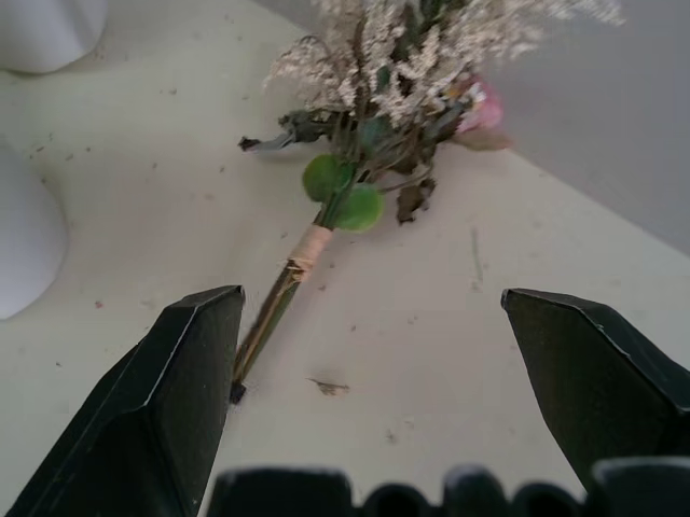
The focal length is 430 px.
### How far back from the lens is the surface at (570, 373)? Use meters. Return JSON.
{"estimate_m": 0.078}

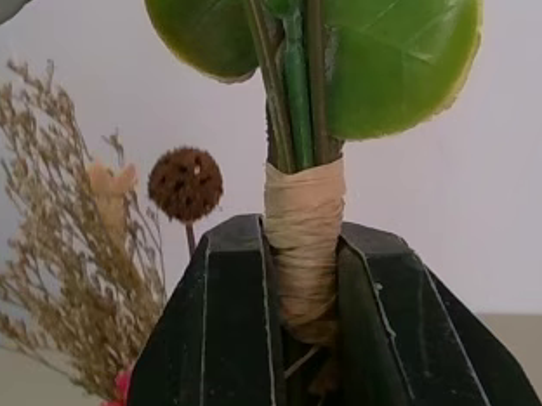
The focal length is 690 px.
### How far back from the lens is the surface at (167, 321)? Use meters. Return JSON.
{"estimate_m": 0.074}

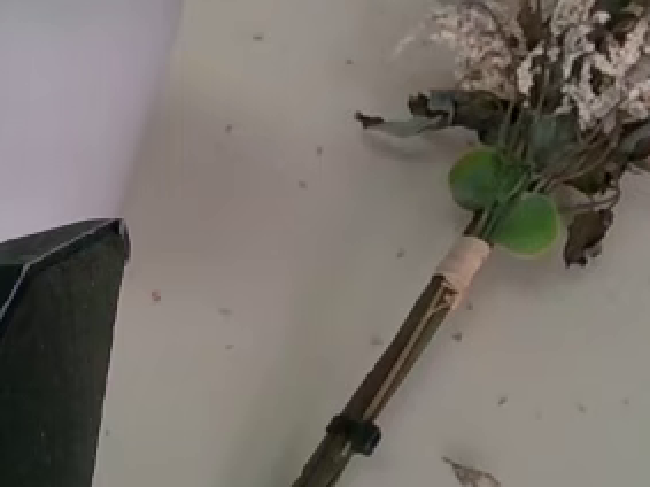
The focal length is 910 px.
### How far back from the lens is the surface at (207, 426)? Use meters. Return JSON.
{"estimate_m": 0.288}

